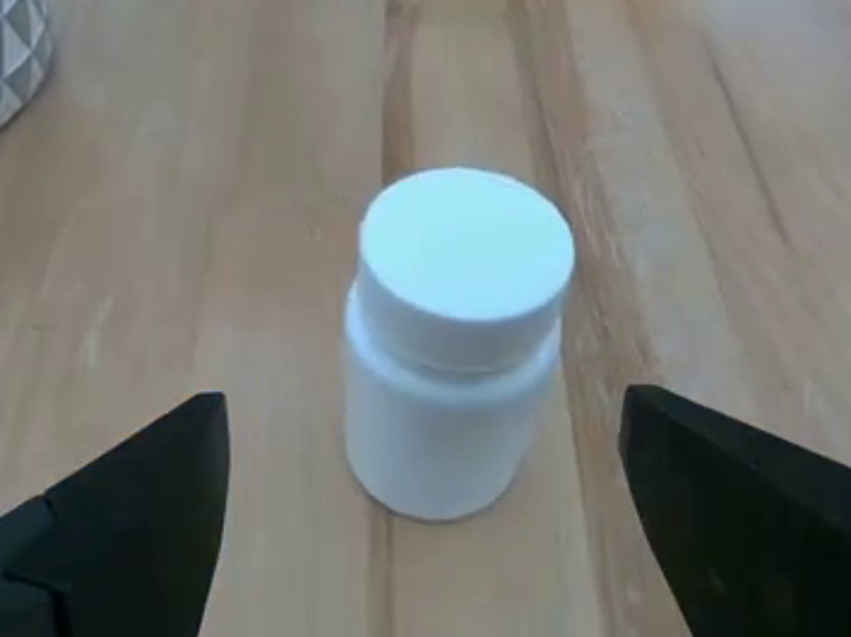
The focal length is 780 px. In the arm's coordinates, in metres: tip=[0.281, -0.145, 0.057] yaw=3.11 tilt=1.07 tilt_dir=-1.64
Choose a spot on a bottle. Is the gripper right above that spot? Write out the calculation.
Bottle: at (467, 253)
Going straight down, the gripper lands at: (371, 603)
Gap right in the picture ≈ 0.011 m
Gap up in the picture ≈ 0.033 m
Picture right, in the arm's axes = (cos(yaw), sin(yaw)) = (cos(3.11), sin(3.11)) = (-1.000, 0.032)
Picture up, in the arm's axes = (-sin(yaw), cos(yaw)) = (-0.032, -1.000)
Move = gap right * picture right + gap up * picture up = 0.011 * (-1.000, 0.032) + 0.033 * (-0.032, -1.000) = (-0.012, -0.033) m
Target = tip + move = (0.281, -0.145) + (-0.012, -0.033) = (0.269, -0.178) m
Length of the move = sqrt((-0.012)^2 + (-0.033)^2) = 0.035 m
Lined up (within 0.02 m)? 0.035 >= 0.02, so no
